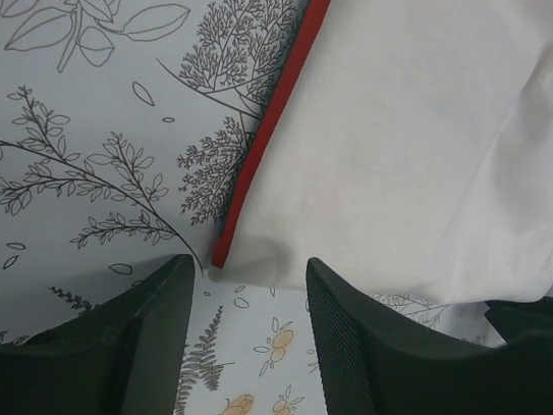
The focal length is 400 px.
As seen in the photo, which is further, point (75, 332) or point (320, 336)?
point (320, 336)

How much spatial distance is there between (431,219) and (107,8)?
0.154 metres

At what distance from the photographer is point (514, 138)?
0.699ft

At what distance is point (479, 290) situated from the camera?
246 millimetres

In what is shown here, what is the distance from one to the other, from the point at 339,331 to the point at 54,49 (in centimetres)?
10.0

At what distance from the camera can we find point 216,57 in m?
0.126

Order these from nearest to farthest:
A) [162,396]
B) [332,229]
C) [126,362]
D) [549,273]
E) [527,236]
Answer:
[126,362] < [162,396] < [332,229] < [527,236] < [549,273]

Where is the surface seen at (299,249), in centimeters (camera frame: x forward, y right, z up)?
(16.1, 0.9, -1.7)

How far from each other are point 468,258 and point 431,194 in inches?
2.92

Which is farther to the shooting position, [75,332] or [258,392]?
[258,392]

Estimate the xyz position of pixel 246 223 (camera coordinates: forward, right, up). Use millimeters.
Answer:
(144, -11, -6)

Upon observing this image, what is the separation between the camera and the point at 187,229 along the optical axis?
144 millimetres

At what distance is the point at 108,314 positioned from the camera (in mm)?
85

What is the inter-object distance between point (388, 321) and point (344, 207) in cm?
7.8

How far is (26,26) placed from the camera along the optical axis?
0.095 metres

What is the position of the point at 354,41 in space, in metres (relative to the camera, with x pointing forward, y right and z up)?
(0.133, 0.025, 0.054)

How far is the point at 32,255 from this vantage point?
11.5cm

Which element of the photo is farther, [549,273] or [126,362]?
[549,273]

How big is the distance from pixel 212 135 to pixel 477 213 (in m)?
0.161

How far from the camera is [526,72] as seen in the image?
194 millimetres

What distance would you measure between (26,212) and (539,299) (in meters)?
0.347

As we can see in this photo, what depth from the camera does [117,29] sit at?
0.350 feet

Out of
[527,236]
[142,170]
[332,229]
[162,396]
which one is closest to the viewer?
[162,396]
